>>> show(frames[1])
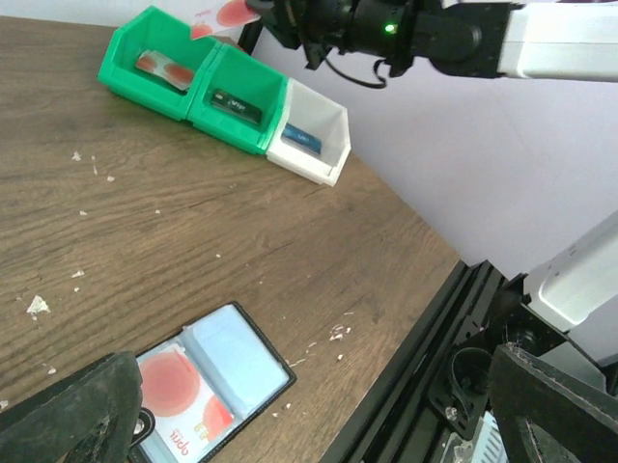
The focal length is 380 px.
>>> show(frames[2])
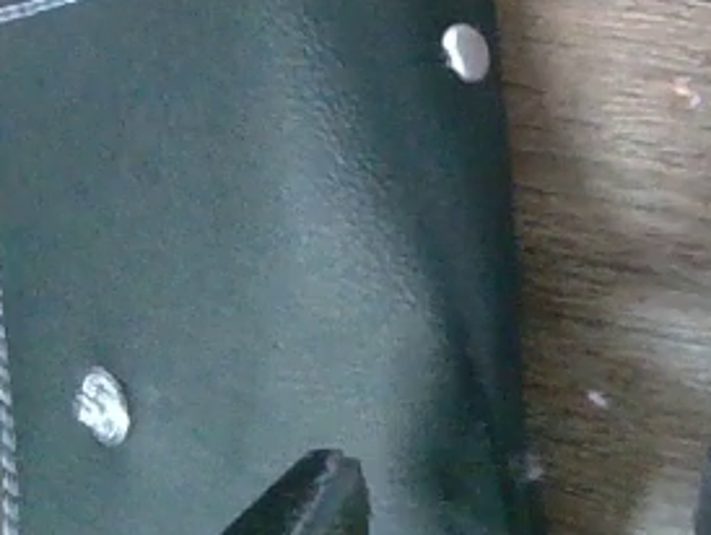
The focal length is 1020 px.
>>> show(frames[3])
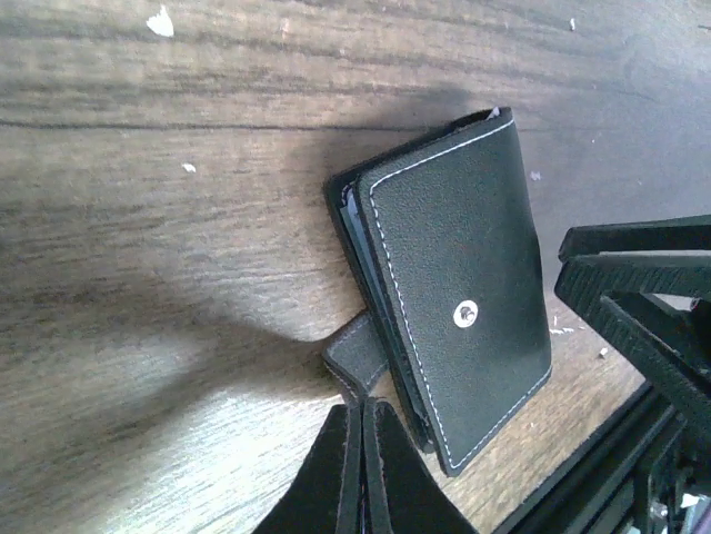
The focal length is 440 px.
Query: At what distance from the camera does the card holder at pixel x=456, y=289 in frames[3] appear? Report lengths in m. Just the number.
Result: 0.13
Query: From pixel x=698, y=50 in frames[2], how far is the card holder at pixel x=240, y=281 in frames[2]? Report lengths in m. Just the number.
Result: 0.06
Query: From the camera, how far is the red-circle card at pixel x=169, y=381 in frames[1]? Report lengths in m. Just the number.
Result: 0.31
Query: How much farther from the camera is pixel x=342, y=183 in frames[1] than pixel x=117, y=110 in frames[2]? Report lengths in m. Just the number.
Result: 0.55
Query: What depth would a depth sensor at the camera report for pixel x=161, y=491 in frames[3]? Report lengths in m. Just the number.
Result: 0.10
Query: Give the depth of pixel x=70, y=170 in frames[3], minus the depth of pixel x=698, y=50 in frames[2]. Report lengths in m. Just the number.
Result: -0.02
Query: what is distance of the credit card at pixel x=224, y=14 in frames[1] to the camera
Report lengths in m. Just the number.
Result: 0.43
